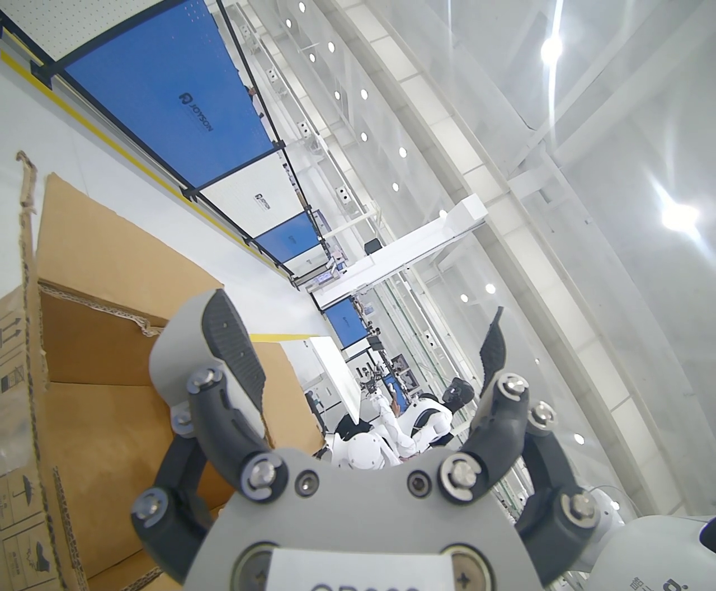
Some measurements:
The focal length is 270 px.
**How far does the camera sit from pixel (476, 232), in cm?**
about 824.3 cm

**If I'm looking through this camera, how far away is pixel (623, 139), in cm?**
about 529.3 cm

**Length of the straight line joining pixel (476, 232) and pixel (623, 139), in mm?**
about 3934 mm

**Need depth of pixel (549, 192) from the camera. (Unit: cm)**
about 734.7 cm

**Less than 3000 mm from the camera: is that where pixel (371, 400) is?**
yes

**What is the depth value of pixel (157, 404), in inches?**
about 16.8 in

